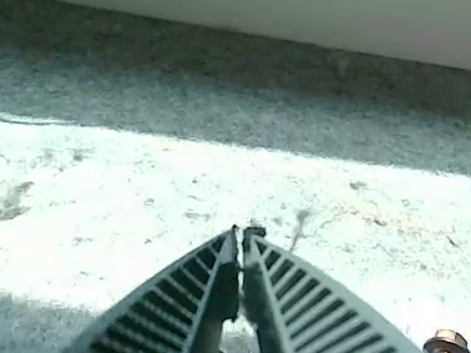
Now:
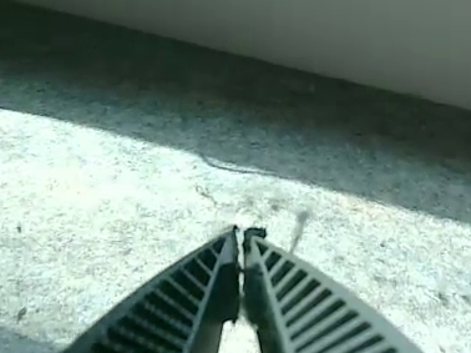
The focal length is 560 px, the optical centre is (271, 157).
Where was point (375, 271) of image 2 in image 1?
[187, 208]
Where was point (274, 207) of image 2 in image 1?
[77, 158]
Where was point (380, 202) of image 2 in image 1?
[192, 139]
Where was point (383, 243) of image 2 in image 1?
[195, 180]
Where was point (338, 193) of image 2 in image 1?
[147, 135]
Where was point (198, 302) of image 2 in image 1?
on the gripper
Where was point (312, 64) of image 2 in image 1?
[117, 2]
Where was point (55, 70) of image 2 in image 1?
out of view
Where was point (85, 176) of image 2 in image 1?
out of view
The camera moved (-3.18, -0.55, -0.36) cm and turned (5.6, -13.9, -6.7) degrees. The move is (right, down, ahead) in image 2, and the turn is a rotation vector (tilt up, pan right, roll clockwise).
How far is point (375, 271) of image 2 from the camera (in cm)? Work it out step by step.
Same point in image 1: (187, 208)
Lens distortion: small
Without the rotation = (187, 208) rotated by (-5.6, 13.9, 6.7) degrees = (315, 261)
Parallax in x = 315 - 375 = -60 px
Pixels from centre = 315 - 271 = 44 px
Depth = (focal length · move right - pixels from centre · move ahead) / parallax = (560 · (-3.18) - 44 · (-0.36)) / (-60) = (-1780.8 - (-15.84)) / (-60) = -1764.96 / (-60) = 29.4 cm
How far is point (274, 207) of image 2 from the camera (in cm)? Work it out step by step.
Same point in image 1: (77, 158)
Lens distortion: small
Without the rotation = (77, 158) rotated by (-5.6, 13.9, 6.7) degrees = (217, 198)
Parallax in x = 217 - 274 = -57 px
Pixels from centre = 217 - 271 = -54 px
Depth = (focal length · move right - pixels from centre · move ahead) / parallax = (560 · (-3.18) - (-54) · (-0.36)) / (-57) = (-1780.8 - 19.44) / (-57) = -1800.24 / (-57) = 31.6 cm
